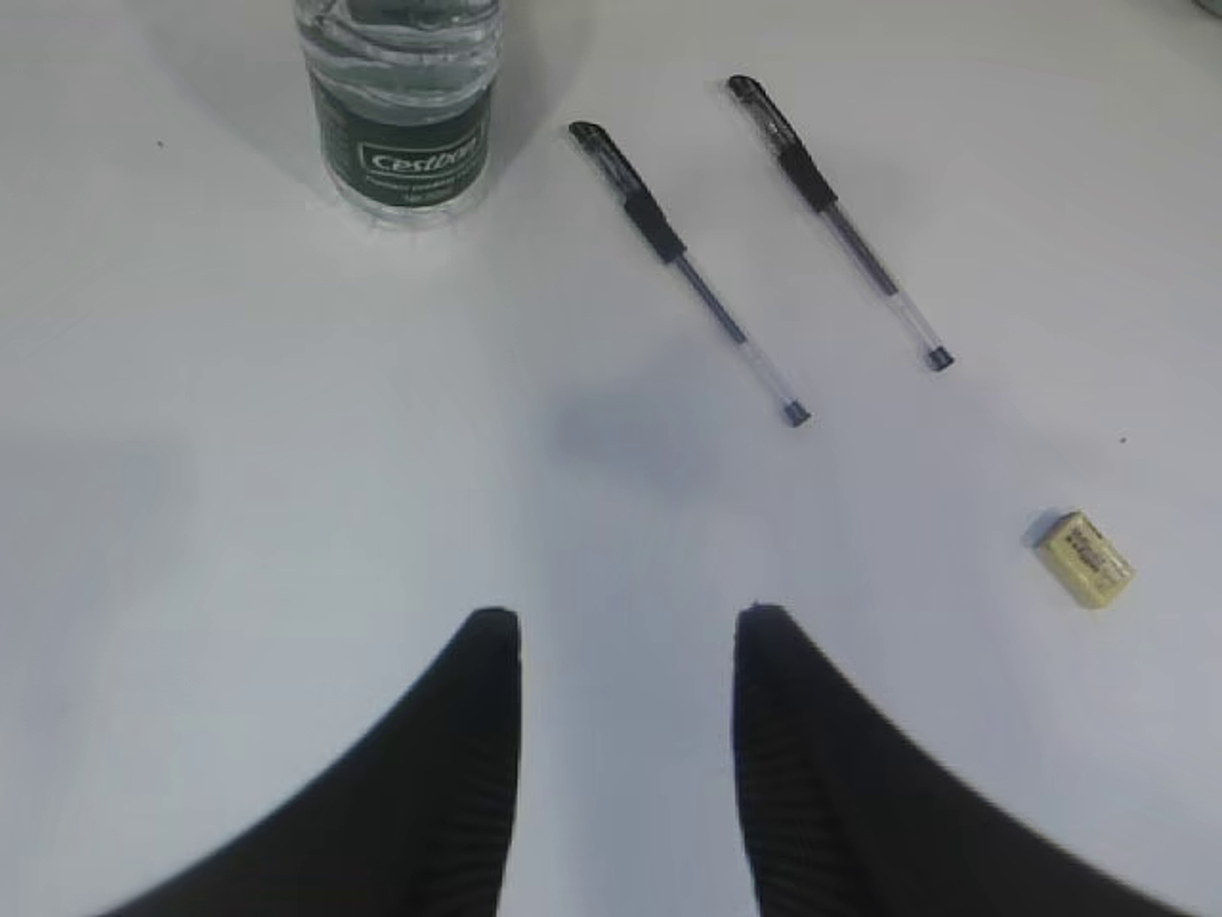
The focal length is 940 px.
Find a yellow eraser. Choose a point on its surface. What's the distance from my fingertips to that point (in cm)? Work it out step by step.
Where the fingertips would meet: at (629, 675), depth ≈ 12.0 cm
Yellow eraser: at (1089, 558), depth ≈ 36.8 cm
Ahead = object depth - fingertip depth = 36.8 - 12.0 = 24.8 cm
Right of the fingertips ≈ 18.3 cm
Down from the fingertips ≈ 1.9 cm
Total distance = sqrt(ahead^2 + right^2 + down^2) = sqrt(24.8^2 + 18.3^2 + 1.9^2) = 30.9 cm
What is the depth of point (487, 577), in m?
0.334
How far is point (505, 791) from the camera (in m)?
0.107
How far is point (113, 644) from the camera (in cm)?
30.8
